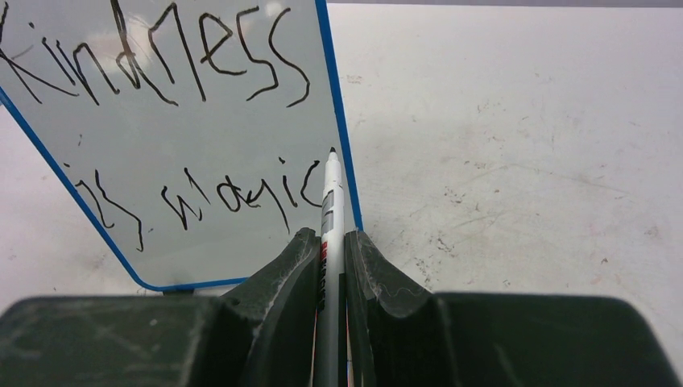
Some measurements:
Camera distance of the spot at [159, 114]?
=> Roughly 0.224 meters from the viewpoint.
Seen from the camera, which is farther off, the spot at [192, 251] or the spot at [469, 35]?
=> Farther: the spot at [469, 35]
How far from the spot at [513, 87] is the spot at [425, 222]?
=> Estimated: 0.231 meters.
